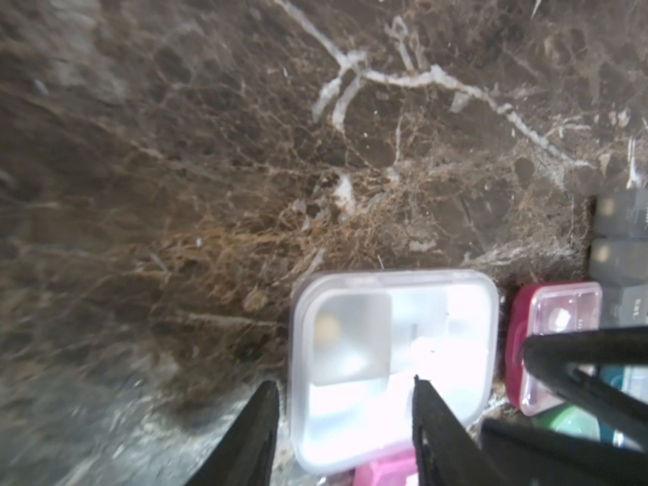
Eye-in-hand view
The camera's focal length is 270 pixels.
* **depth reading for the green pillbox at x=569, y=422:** 15.9 cm
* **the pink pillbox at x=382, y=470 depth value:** 11.2 cm
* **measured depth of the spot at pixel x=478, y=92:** 13.2 cm
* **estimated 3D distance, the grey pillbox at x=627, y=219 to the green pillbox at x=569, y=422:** 12.5 cm
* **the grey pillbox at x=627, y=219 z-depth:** 15.6 cm
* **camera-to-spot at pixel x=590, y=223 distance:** 17.8 cm
